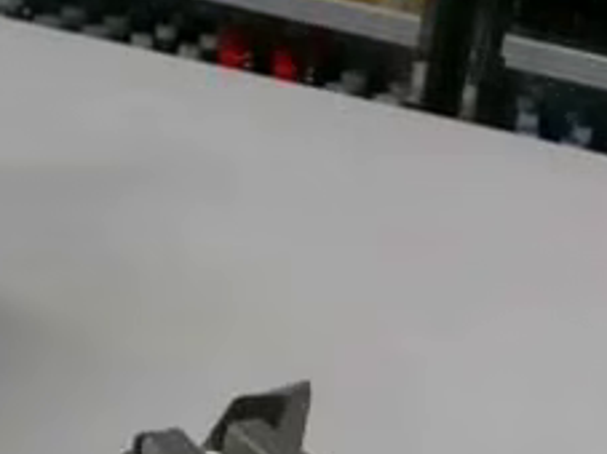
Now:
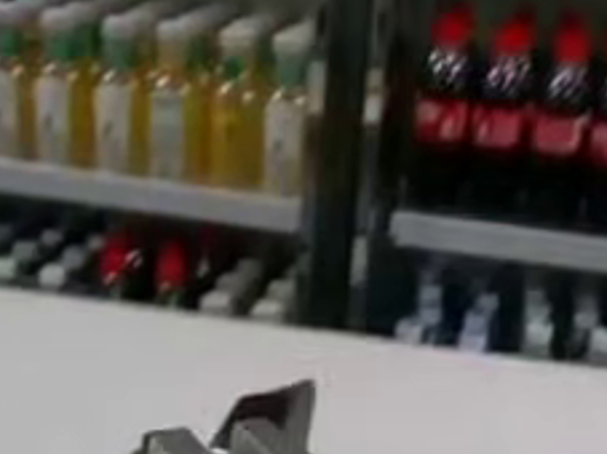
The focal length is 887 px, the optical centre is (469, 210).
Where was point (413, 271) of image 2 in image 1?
[512, 97]
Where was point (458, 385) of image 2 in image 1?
[600, 182]
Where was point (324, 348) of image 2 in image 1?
[475, 138]
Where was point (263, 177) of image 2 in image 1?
out of view
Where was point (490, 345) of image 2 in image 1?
hidden
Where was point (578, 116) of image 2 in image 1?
out of view
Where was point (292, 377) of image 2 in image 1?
[450, 159]
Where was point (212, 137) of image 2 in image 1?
out of view
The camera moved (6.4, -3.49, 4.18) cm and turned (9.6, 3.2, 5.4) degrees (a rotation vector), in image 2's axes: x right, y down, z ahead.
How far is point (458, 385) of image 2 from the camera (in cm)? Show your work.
Match in image 1: (600, 182)
Lens distortion: small
With the camera's turn undone = (600, 182) rotated by (-9.6, -3.2, -5.4) degrees = (554, 321)
Parallax in x = 554 - 458 = 96 px
Pixels from centre = 554 - 469 = 85 px
Depth = (focal length * move right - pixels from centre * move ahead) / parallax = (887 * 6.4 - 85 * 4.18) / 96 = (5676.8 - 355.3) / 96 = 5321.5 / 96 = 55.4 cm
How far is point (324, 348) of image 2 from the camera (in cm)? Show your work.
Match in image 1: (475, 138)
Lens distortion: small
With the camera's turn undone = (475, 138) rotated by (-9.6, -3.2, -5.4) degrees = (426, 289)
Parallax in x = 426 - 324 = 102 px
Pixels from centre = 426 - 469 = -43 px
Depth = (focal length * move right - pixels from centre * move ahead) / parallax = (887 * 6.4 - (-43) * 4.18) / 102 = (5676.8 - (-179.74)) / 102 = 5856.54 / 102 = 57.4 cm
